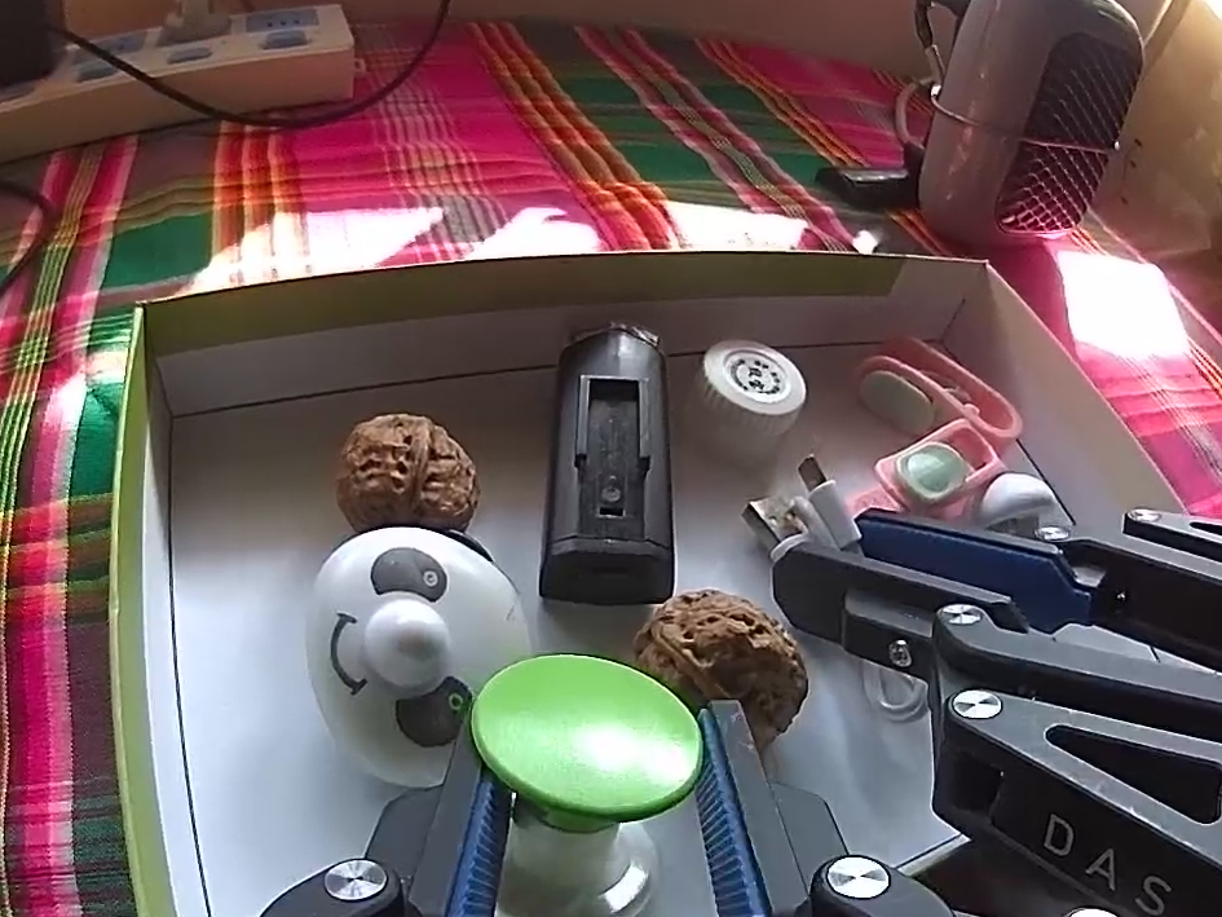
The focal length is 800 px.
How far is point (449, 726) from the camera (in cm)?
12.5
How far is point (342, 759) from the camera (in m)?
0.132
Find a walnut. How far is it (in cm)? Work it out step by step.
Pixel: (404, 470)
Opposite edges: (336, 473), (474, 472)
Size in pixels = √((474 - 336)² + (473 - 472)²) = 138 px
Physical size ≈ 2.7 cm
Distance = focal length × physical size / size in pixels = 800 × 2.7 / 138 = 15.7 cm
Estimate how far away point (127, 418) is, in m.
0.127
